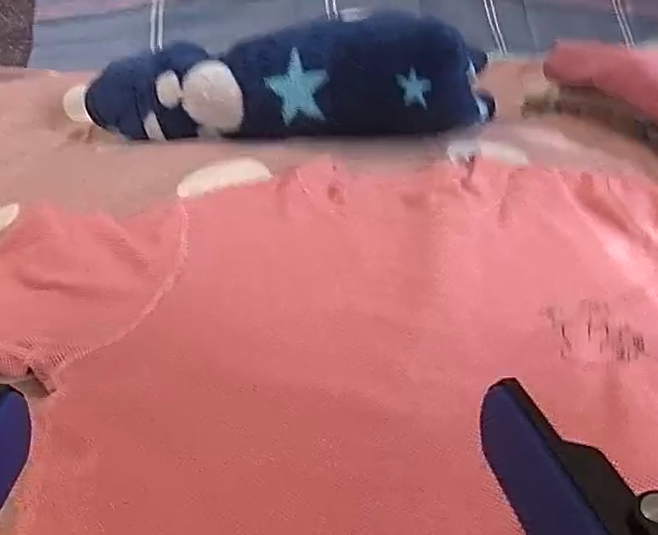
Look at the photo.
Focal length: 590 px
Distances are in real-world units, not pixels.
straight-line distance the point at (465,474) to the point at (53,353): 18.7 centimeters
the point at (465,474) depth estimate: 21.0 centimeters
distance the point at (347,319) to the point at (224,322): 6.0 centimeters
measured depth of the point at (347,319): 28.9 centimeters
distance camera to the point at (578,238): 34.7 centimeters
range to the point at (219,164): 44.0 centimeters
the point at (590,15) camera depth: 101.4 centimeters
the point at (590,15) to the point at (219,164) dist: 93.4 centimeters
